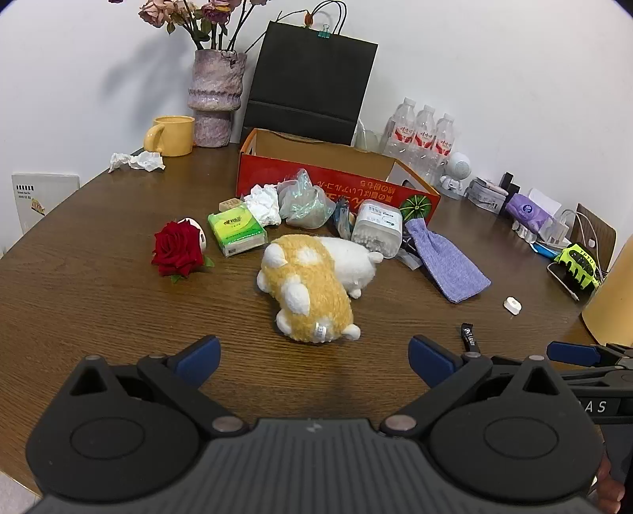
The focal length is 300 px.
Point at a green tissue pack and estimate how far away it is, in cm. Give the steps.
Location: (238, 233)
Opposite edges: (215, 237), (257, 221)
Size in pixels = sqrt((257 - 215)^2 + (237 - 221)^2) = 45 px
Actual size ≈ 5.0 cm
Distance from the camera = focal length * actual size / size in pixels = 300 * 5.0 / 45 = 33.3 cm
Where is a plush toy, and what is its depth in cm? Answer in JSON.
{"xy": [297, 273], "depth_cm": 23.2}
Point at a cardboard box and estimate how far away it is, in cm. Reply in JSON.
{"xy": [355, 179], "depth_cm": 42.8}
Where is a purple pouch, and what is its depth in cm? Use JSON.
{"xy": [519, 207], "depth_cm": 68.0}
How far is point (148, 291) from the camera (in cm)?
24.1
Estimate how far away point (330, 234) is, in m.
0.403
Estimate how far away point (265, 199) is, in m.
0.379
